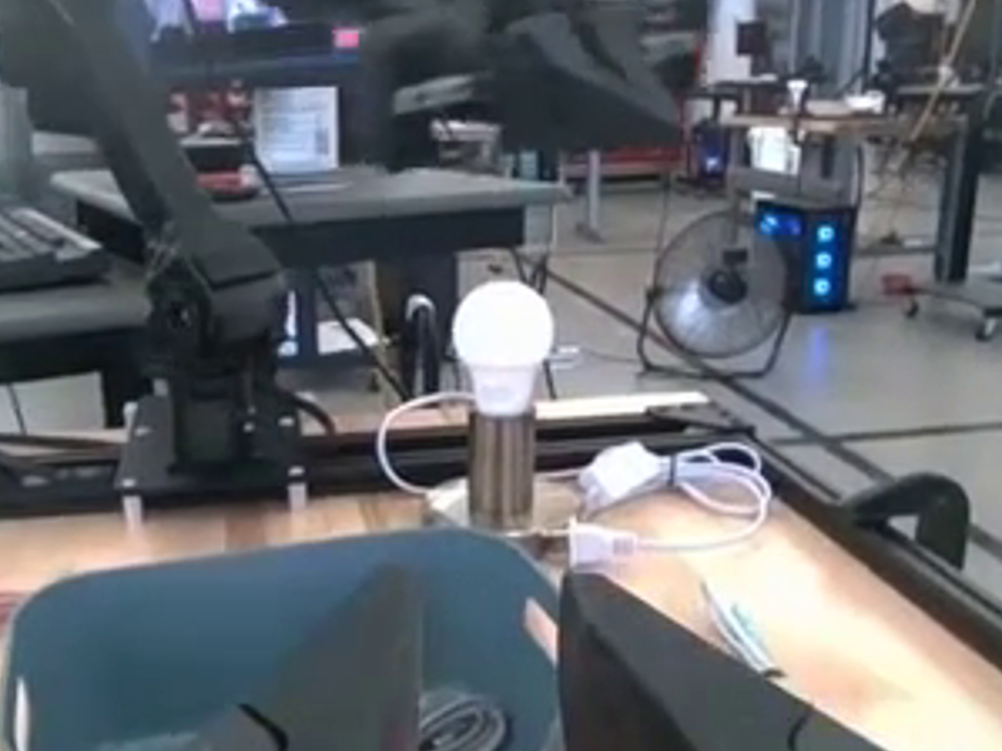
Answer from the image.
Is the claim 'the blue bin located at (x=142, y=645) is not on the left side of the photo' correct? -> no
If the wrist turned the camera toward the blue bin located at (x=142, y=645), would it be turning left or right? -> left
